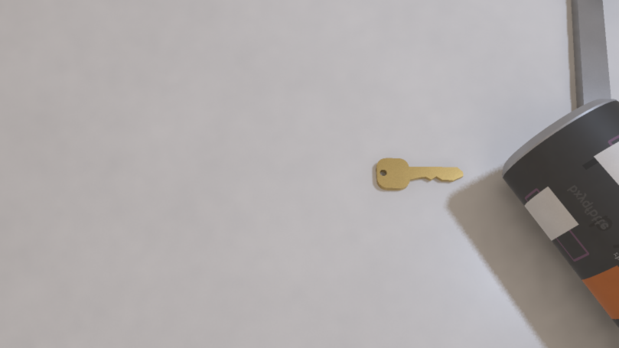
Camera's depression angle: 67 deg
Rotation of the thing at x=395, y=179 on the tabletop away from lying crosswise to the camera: 0 deg
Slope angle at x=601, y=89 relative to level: 0 deg
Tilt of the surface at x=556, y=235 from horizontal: 85 deg
